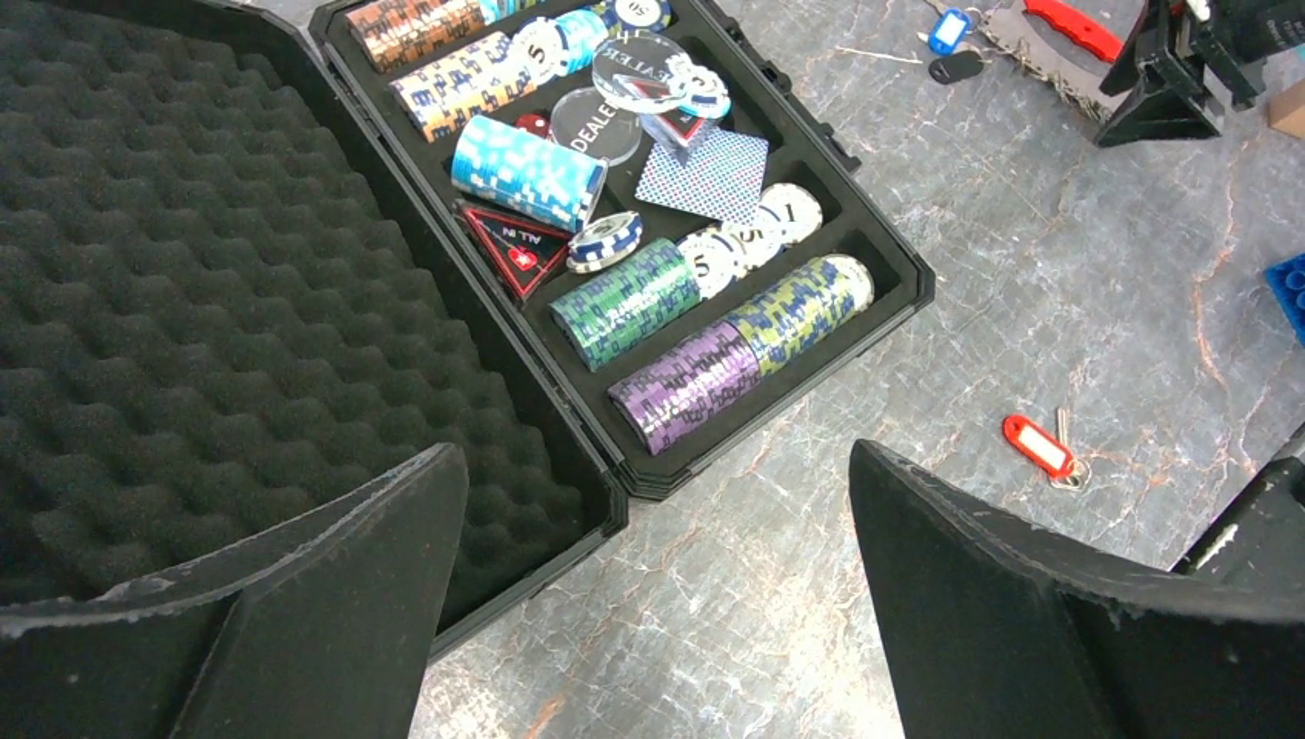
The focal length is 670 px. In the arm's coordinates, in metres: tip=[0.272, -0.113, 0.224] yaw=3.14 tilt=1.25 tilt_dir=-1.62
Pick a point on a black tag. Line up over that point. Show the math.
Black tag: pixel (524, 245)
Where the gripper would land: (610, 536)
Gap right in the picture ~ -0.046 m
Gap up in the picture ~ 0.144 m
Picture right, in the arm's axes = (cos(yaw), sin(yaw)) = (cos(3.14), sin(3.14)) = (-1.000, 0.002)
Picture up, in the arm's axes = (-sin(yaw), cos(yaw)) = (-0.002, -1.000)
Move = gap right * picture right + gap up * picture up = -0.046 * (-1.000, 0.002) + 0.144 * (-0.002, -1.000) = (0.046, -0.144) m
New position = tip + move = (0.272, -0.113) + (0.046, -0.144) = (0.318, -0.257) m
Length of the move = sqrt(0.046**2 + (-0.144)**2) = 0.151 m
Lined up before moving (within 0.02 m)? 0.151 >= 0.02, so no
